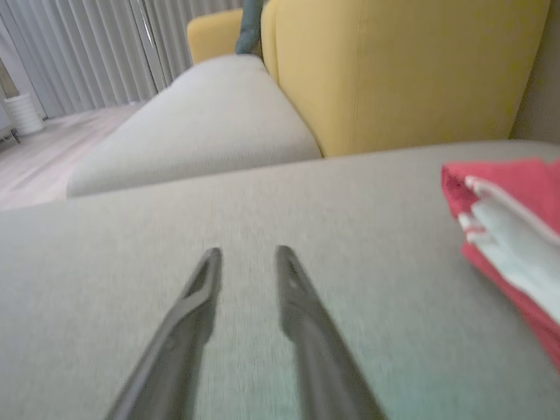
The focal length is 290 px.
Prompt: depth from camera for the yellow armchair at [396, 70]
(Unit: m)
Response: 0.464 meters from the camera.

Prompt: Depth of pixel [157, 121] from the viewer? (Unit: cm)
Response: I'd estimate 75.5 centimeters.

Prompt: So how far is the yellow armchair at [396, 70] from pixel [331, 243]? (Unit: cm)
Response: Roughly 35.5 centimeters.

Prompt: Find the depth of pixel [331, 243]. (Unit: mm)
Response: Close to 231 millimeters.

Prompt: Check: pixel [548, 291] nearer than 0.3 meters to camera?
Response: Yes.

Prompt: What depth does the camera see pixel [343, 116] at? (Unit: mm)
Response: It's roughly 533 millimeters from the lens.

